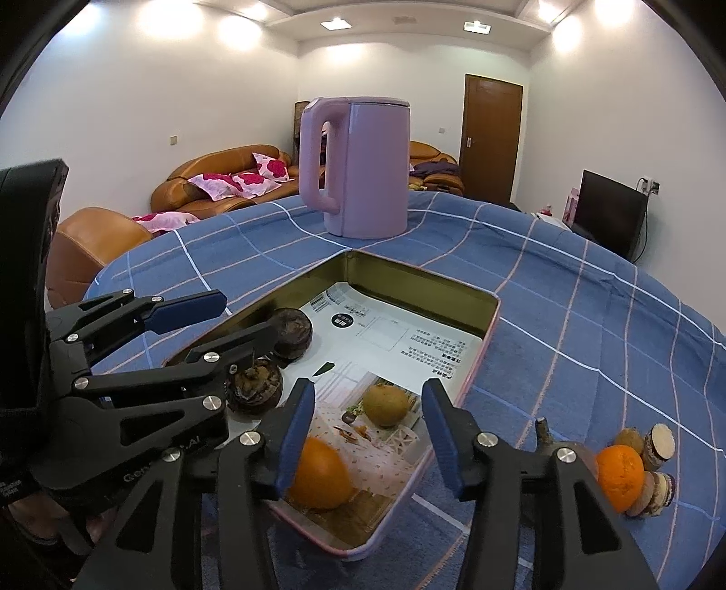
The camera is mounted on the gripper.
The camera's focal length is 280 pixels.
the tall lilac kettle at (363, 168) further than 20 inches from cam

nope

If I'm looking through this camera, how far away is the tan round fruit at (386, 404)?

6.1 inches

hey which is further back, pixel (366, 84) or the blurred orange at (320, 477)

pixel (366, 84)

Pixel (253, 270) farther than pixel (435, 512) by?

7.7 inches

